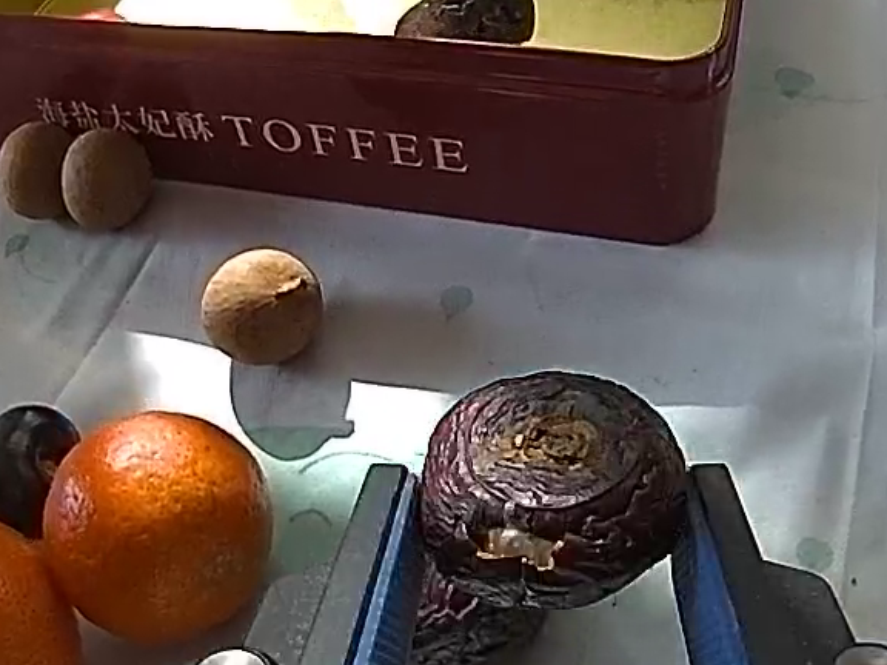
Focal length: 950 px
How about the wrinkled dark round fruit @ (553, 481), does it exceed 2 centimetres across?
Yes.
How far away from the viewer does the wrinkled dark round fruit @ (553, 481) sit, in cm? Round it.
Roughly 11 centimetres.
